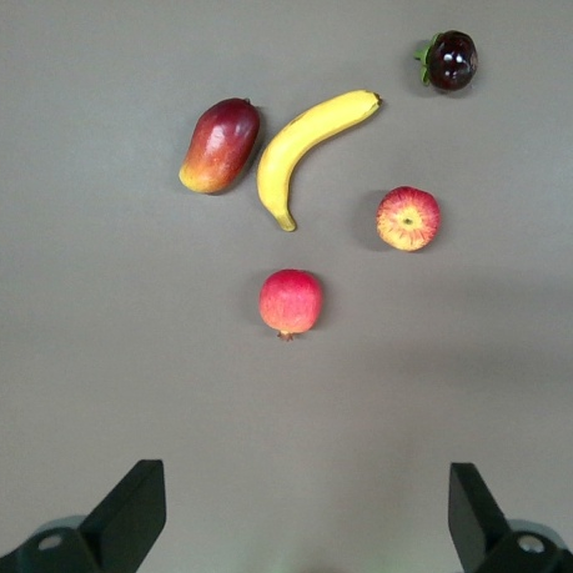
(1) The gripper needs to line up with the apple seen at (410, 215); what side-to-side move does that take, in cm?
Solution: The sideways correction needed to align the end effector with the apple seen at (410, 215) is 9.1cm to the right.
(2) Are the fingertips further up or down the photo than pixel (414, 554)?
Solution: The fingertips are further up in the photo.
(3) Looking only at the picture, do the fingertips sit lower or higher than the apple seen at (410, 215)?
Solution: The fingertips are lower in the picture.
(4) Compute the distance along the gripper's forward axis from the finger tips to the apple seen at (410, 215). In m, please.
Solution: The axial distance from the jaws to the apple seen at (410, 215) is 0.394m.
